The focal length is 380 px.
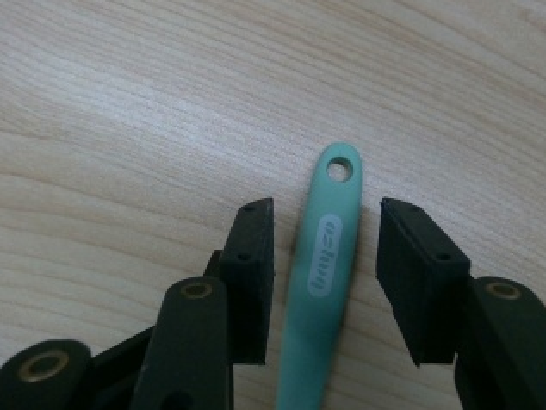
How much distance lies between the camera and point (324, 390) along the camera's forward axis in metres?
0.117

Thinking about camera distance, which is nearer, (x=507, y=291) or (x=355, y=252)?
(x=507, y=291)

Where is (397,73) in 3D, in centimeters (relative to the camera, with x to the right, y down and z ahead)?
(4.0, -4.3, 11.9)

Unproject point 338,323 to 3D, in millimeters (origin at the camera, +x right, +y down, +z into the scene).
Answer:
(20, 36, 114)

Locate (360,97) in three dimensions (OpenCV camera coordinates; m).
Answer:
(0.029, -0.035, 0.120)

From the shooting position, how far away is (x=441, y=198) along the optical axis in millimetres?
117

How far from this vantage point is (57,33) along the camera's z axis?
125 millimetres

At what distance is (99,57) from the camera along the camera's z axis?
0.124 meters

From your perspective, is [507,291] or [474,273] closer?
[507,291]

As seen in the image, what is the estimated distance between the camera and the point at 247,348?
0.077 m

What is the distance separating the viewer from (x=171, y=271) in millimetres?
121

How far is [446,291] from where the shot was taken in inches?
2.70

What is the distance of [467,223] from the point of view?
0.117 m

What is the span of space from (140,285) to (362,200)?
76 mm

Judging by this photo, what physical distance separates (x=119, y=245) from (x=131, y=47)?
0.064 metres

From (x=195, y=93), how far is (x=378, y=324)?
9.4 centimetres

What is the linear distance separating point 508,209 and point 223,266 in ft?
0.319

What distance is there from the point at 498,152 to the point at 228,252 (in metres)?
0.096

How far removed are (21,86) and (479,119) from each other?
0.149 m

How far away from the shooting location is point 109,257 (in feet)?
0.400

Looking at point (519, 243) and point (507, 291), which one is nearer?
point (507, 291)
